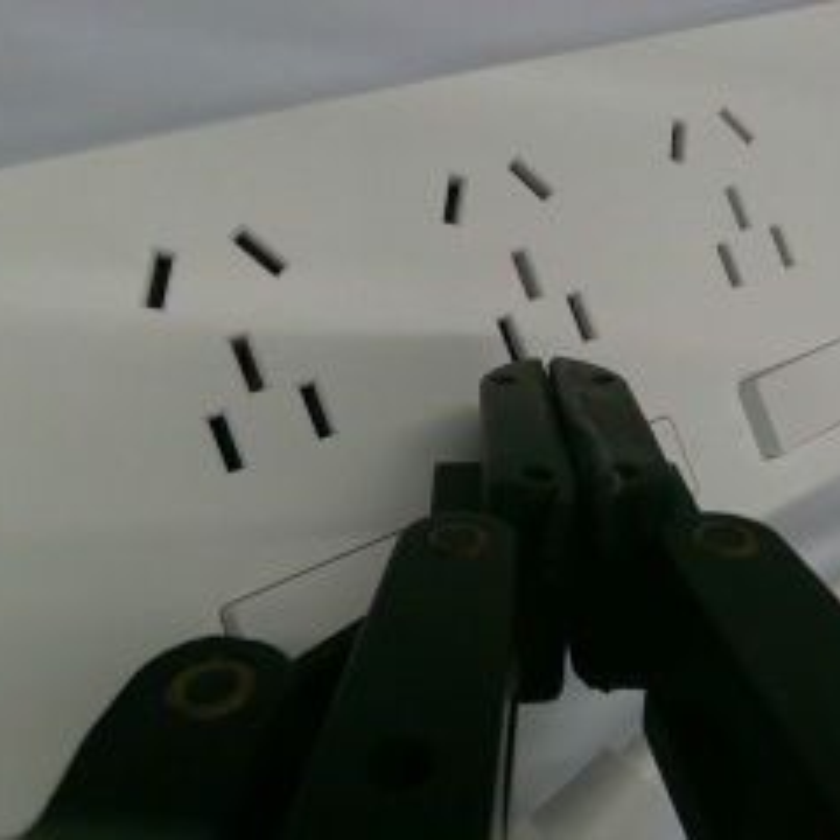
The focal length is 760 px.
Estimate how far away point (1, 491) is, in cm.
9.1
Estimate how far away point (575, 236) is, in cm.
12.2
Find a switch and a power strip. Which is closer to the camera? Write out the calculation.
Switch: pixel (817, 393), depth: about 13.3 cm
Power strip: pixel (141, 348), depth: about 9.8 cm
Comparison: 9.8 < 13.3
Closer: power strip
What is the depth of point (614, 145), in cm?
12.7
